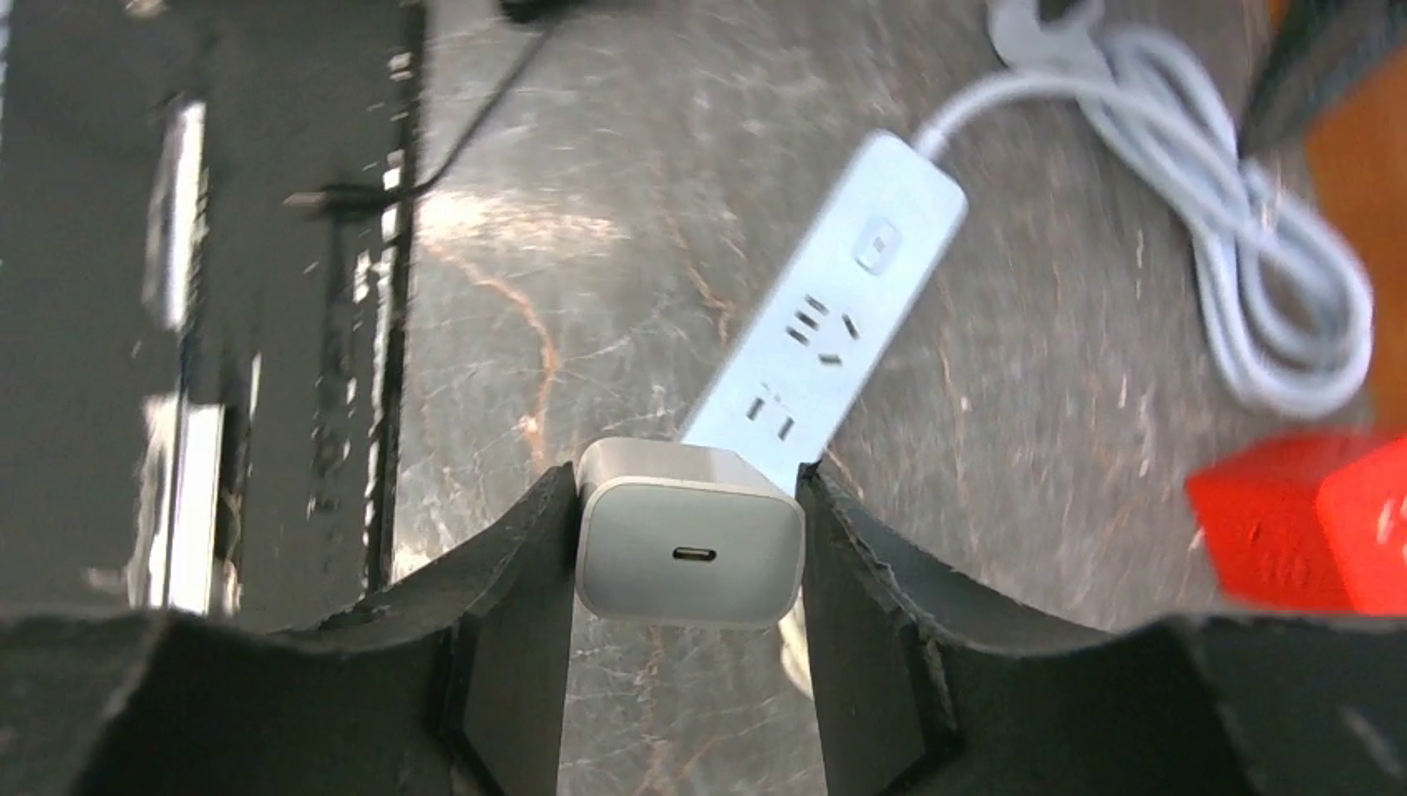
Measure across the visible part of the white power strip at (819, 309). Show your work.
True span ≈ 4.4 cm
Edges: (777, 282), (883, 349)
Span in pixels = sqrt((883 - 777)^2 + (349 - 282)^2) = 125 px
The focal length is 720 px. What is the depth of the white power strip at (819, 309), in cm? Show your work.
Depth = focal length * true span / span in pixels = 720 * 4.4 / 125 = 25.3 cm
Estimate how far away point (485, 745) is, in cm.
7.6
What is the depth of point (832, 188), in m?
0.275
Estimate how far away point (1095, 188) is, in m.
0.299
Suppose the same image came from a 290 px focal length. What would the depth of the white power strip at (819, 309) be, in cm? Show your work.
Depth = focal length * true span / span in pixels = 290 * 4.4 / 125 = 10.2 cm
